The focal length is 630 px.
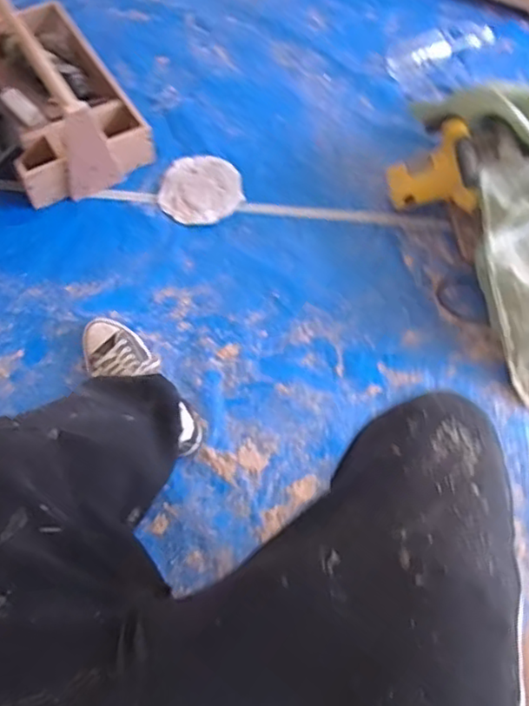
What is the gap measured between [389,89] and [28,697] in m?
1.376

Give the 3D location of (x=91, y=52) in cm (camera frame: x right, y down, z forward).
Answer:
(-38.0, -65.7, 140.8)

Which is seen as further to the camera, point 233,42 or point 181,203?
point 233,42

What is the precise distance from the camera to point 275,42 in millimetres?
1524

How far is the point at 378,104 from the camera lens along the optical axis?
142.2 cm

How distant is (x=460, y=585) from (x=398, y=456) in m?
0.102

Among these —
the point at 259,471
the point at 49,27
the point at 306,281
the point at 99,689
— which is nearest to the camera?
the point at 99,689

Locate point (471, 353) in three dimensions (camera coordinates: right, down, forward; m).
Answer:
(0.364, 0.003, 1.133)

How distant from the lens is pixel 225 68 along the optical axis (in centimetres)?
146.4

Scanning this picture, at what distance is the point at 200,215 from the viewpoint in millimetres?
1264

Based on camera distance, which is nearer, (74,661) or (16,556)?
(74,661)

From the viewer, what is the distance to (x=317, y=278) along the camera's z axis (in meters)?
1.223

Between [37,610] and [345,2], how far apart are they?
1.592 m

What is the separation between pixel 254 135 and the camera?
1411 millimetres

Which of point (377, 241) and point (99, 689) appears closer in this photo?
point (99, 689)

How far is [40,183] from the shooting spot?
1.233 metres

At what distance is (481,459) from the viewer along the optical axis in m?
0.490

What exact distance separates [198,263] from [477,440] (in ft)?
2.742

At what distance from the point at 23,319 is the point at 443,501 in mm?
918

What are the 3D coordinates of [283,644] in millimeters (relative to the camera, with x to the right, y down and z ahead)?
(14, 209, 445)

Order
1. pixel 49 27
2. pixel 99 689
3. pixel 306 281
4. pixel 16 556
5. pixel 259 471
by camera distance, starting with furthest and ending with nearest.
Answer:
1. pixel 49 27
2. pixel 306 281
3. pixel 259 471
4. pixel 16 556
5. pixel 99 689

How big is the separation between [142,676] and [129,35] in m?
1.420

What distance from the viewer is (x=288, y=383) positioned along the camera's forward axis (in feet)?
3.679
